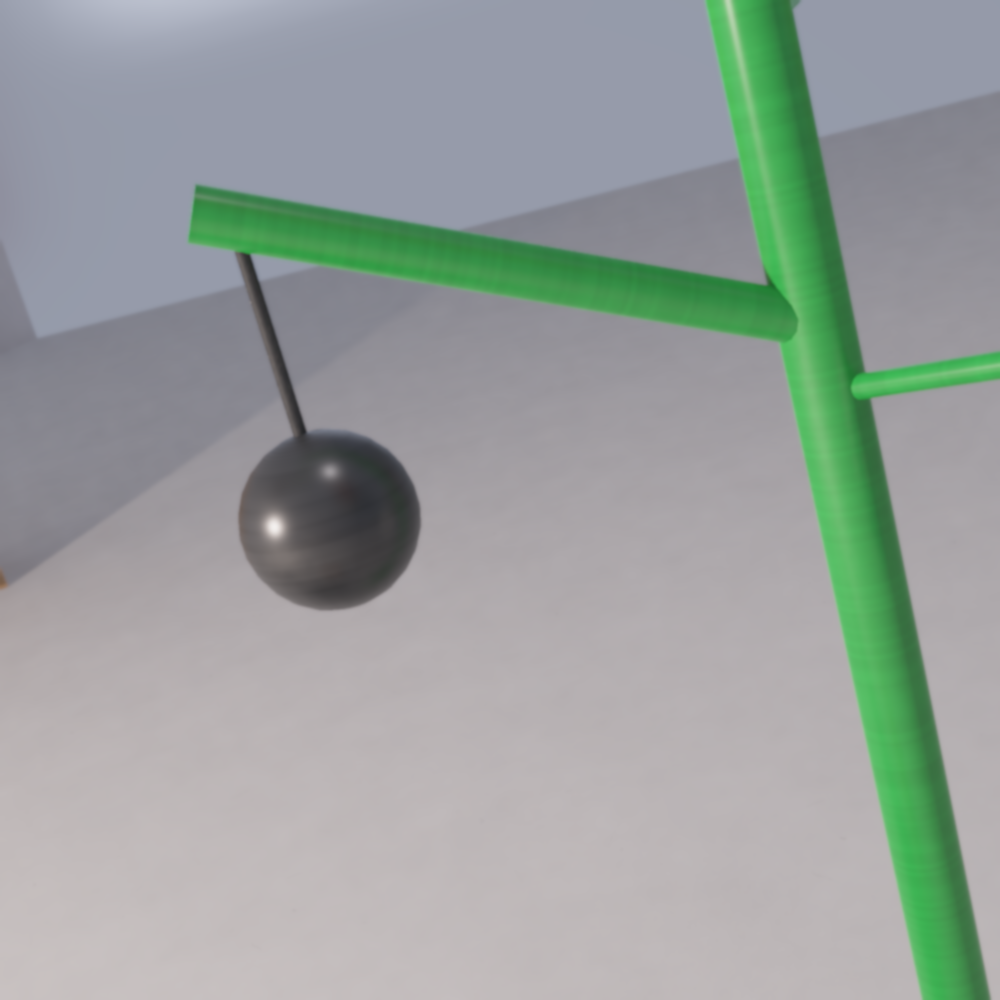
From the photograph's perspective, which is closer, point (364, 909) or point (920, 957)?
point (920, 957)

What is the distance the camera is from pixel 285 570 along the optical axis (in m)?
0.315

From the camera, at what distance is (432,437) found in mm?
1843

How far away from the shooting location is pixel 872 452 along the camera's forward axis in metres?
0.349

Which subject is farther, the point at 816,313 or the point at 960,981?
the point at 960,981

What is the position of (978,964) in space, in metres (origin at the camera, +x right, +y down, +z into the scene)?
(0.133, 0.129, 0.391)

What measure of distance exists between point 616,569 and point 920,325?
71.8 centimetres

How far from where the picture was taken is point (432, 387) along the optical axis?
2167mm

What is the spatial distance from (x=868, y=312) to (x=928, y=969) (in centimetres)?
155.3

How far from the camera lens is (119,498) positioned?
6.587ft

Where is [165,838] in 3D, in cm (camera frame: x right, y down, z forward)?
(-22.2, 22.4, 93.4)

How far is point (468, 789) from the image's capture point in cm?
88.5

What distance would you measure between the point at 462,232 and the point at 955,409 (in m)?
1.128

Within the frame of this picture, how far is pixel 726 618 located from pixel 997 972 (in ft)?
1.470

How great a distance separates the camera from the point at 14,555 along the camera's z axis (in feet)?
6.048

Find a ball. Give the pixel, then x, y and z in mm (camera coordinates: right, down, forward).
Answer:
[329, 519], at (-38, 4, 310)

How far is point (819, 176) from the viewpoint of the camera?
331 mm

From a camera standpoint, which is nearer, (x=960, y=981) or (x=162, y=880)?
(x=960, y=981)
